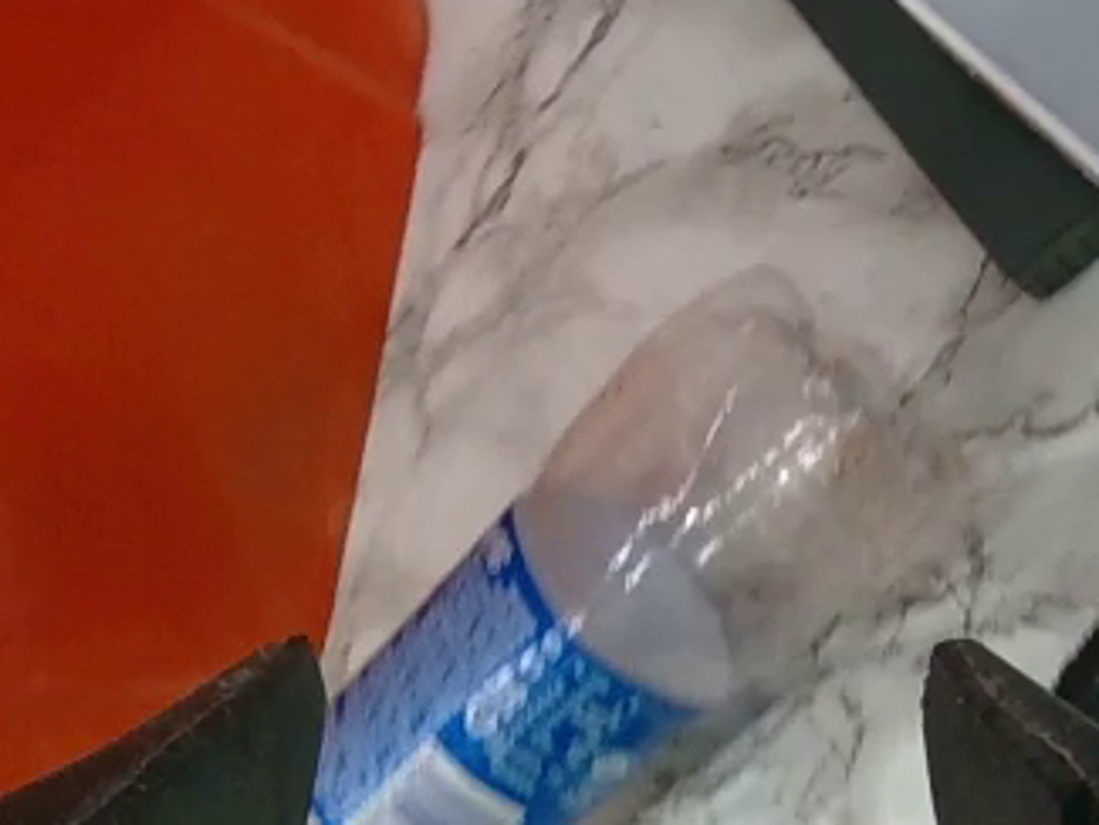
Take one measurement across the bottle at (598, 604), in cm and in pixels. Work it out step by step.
Real size ≈ 5.8 cm
Edges: (507, 508), (709, 722)
Size in the image = √((709 - 507)² + (722 - 508)²) = 294 px
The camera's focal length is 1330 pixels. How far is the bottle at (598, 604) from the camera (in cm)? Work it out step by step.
Distance = focal length · real size / size in the image = 1330 · 5.8 / 294 = 26.2 cm
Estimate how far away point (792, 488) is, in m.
0.257
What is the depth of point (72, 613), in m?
0.281
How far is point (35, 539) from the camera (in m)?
0.269
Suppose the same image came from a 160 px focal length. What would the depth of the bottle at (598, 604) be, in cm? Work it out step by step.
Distance = focal length · real size / size in the image = 160 · 5.8 / 294 = 3.2 cm
